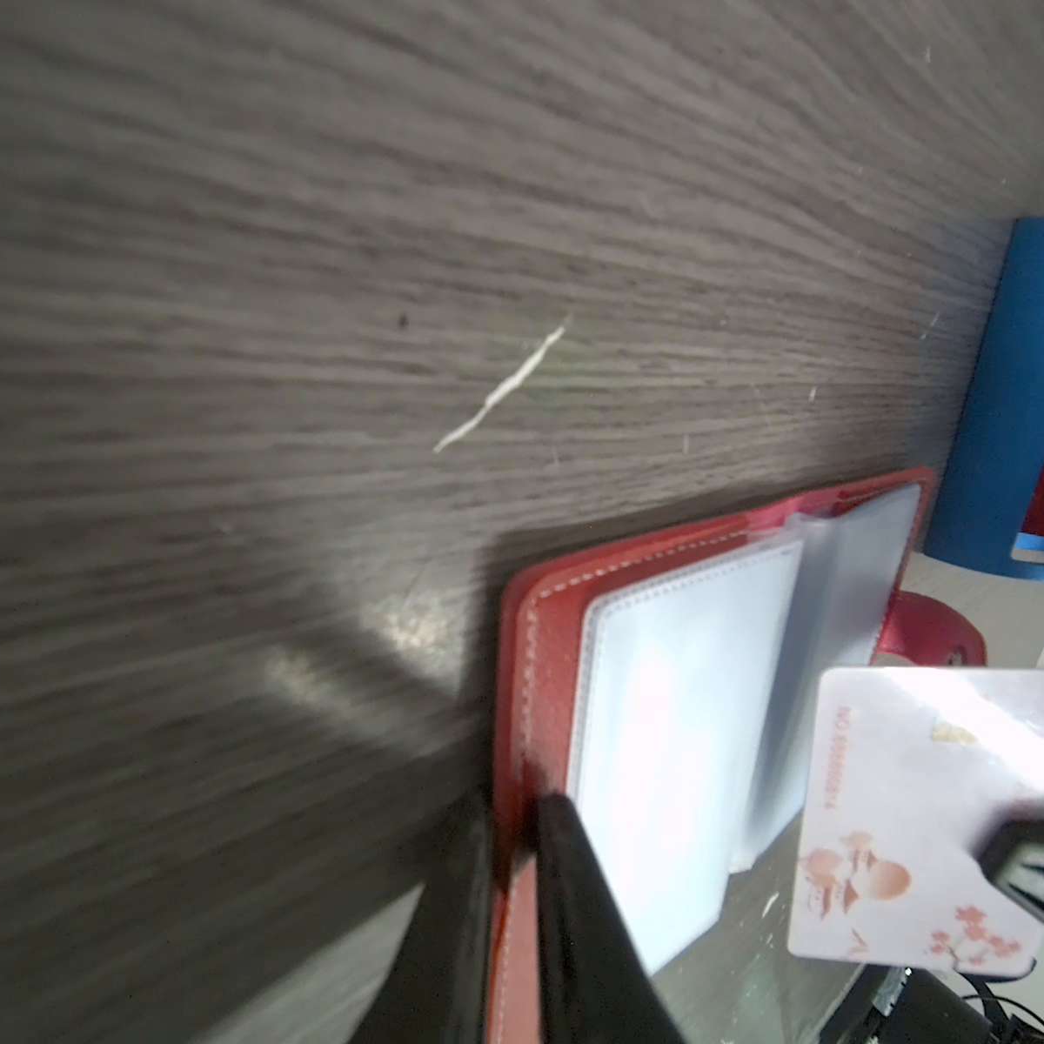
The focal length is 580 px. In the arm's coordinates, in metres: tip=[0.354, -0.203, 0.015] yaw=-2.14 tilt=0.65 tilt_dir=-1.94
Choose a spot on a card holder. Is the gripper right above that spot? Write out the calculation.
Card holder: pixel (542, 588)
Going straight down, the gripper lands at: (495, 841)
Offset right in the image ≈ 0.007 m
Offset up in the image ≈ 0.041 m
Image right, in the arm's axes = (cos(yaw), sin(yaw)) = (cos(-2.14), sin(-2.14)) = (-0.539, -0.842)
Image up, in the arm's axes = (-sin(yaw), cos(yaw)) = (0.842, -0.539)
Move = offset right * image right + offset up * image up = 0.007 * (-0.539, -0.842) + 0.041 * (0.842, -0.539) = (0.031, -0.028) m
Goal = tip + move = (0.354, -0.203) + (0.031, -0.028) = (0.385, -0.231) m
Length of the move = sqrt(0.031^2 + (-0.028)^2) = 0.042 m
Lined up (within 0.02 m)? 0.042 >= 0.02, so no
